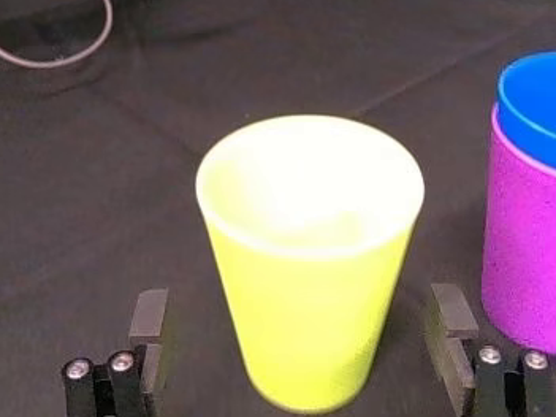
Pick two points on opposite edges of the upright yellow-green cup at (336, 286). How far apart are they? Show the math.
Real size: about 9.2 cm
Opposite edges: (289, 116), (364, 383)
Apparent size = sqrt((364 - 289)^2 + (383 - 116)^2) = 277 px
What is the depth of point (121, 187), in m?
0.31
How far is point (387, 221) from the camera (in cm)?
18.5
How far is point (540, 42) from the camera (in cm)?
42.9
